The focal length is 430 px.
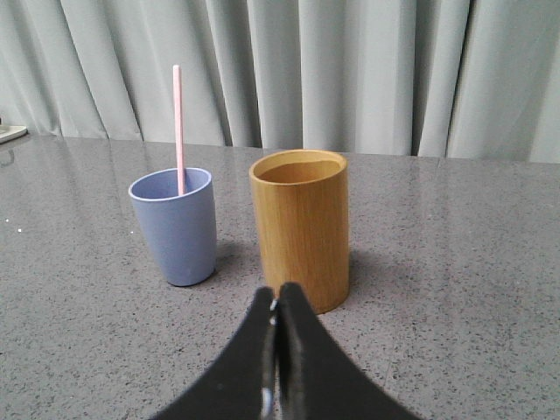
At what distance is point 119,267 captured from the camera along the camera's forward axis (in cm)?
48.2

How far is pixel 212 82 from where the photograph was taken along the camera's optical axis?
814mm

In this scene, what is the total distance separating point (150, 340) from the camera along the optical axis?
14.66 inches

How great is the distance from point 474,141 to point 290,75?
323 mm

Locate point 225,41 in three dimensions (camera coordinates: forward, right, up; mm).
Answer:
(756, -91, 277)

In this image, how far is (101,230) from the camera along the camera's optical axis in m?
0.569

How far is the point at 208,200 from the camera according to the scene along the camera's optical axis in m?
0.409

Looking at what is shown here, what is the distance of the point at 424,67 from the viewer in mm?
658

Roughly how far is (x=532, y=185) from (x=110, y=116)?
0.785 meters

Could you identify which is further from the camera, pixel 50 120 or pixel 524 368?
pixel 50 120

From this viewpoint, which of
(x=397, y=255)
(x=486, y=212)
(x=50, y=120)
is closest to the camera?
(x=397, y=255)

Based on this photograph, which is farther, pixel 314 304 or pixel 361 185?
pixel 361 185

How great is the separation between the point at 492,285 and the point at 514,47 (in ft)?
1.212

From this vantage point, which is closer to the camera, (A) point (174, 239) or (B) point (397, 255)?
(A) point (174, 239)

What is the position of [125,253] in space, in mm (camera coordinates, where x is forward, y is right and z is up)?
(509, -178, -63)

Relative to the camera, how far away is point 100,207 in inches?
25.04

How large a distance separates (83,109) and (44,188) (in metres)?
0.277

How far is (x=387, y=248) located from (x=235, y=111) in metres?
0.453

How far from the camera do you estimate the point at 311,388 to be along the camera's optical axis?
0.225 feet

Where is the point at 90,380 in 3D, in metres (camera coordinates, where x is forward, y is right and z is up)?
(0.340, -0.146, -0.141)

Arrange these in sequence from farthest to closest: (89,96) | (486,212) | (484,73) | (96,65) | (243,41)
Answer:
(89,96)
(96,65)
(243,41)
(484,73)
(486,212)

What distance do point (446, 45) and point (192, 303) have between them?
1.616 feet

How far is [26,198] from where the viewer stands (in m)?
0.694
